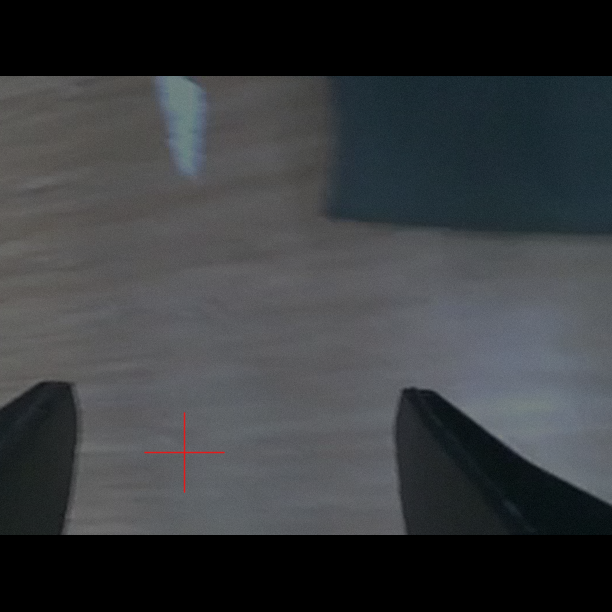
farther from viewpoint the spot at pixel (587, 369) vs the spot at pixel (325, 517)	the spot at pixel (325, 517)
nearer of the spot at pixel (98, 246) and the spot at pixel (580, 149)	the spot at pixel (580, 149)
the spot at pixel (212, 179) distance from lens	23.3 cm
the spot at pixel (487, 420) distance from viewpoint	23.3 cm
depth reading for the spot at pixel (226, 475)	26.2 cm
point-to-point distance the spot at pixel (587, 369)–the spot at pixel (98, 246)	13.2 cm
